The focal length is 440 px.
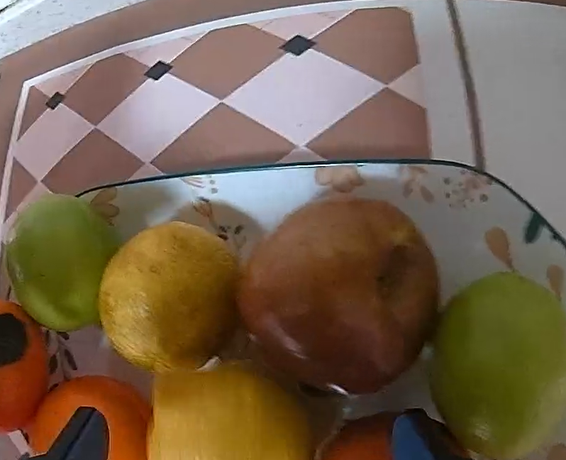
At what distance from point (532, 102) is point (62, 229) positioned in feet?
0.721

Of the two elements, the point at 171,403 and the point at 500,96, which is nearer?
the point at 171,403

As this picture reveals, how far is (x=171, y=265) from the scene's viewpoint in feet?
0.479

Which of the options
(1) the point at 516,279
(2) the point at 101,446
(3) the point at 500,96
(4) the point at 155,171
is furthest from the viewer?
(4) the point at 155,171

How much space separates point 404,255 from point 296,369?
4.7 centimetres

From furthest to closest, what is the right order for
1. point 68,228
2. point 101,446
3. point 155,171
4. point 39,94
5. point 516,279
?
1. point 39,94
2. point 155,171
3. point 68,228
4. point 516,279
5. point 101,446

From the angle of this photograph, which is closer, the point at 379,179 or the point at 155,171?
the point at 379,179

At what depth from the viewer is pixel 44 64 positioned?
0.276m

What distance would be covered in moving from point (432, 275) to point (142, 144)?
0.559 ft

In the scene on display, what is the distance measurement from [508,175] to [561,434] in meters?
0.111

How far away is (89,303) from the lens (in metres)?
0.168

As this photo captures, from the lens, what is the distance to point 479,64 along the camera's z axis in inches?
7.53

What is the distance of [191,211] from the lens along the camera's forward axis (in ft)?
0.634

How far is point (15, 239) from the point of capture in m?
0.163

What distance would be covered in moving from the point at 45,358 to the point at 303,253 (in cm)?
13.0

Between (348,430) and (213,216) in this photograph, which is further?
(213,216)

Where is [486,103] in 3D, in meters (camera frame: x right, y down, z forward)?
(0.096, -0.063, 0.187)

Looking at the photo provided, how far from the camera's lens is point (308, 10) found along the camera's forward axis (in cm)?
22.3

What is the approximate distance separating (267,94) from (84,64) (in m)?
0.140

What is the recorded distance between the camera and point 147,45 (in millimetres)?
249

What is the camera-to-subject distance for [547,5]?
0.617 feet

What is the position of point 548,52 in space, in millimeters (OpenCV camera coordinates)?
(137, -97, 183)

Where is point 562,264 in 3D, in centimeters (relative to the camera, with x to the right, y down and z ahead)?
(10.4, 0.9, 13.9)
